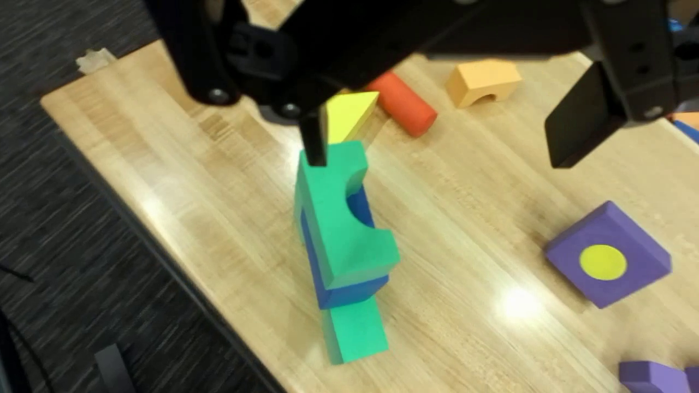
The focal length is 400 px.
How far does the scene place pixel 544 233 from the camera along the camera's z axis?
1.094 ft

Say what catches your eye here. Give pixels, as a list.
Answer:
- green notched block (334,229)
- purple block (642,256)
- yellow disc (602,262)
